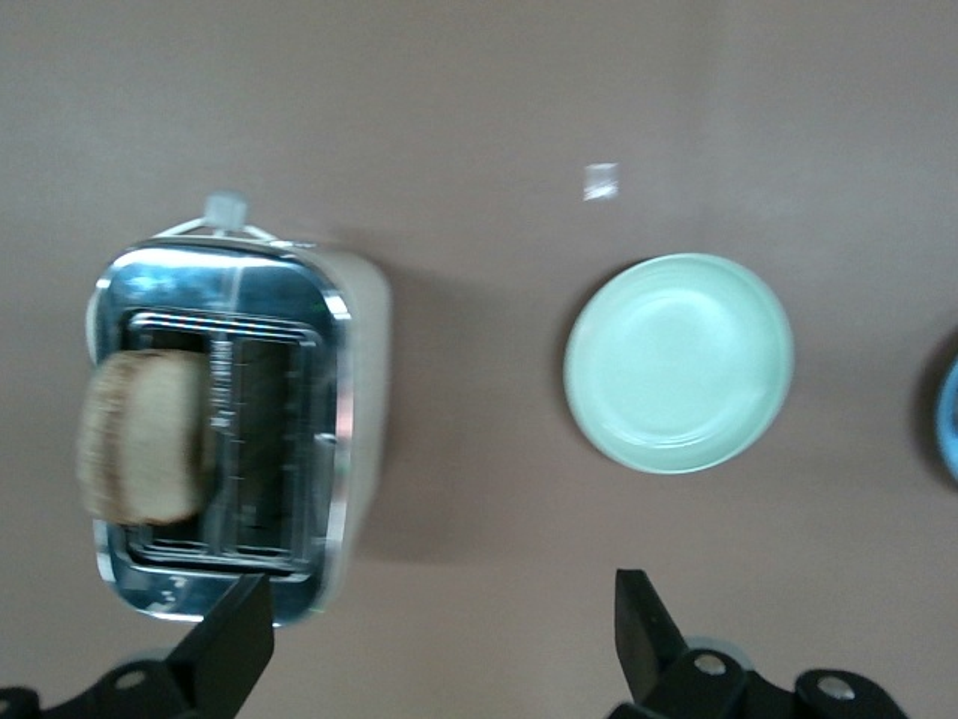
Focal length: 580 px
**To set a cup down right next to the toaster, which side of the image should it go on, right or left?**
Left

**The toaster sits toward which compass direction, west or east, if this photo was taken with the camera level and looking south?**
East

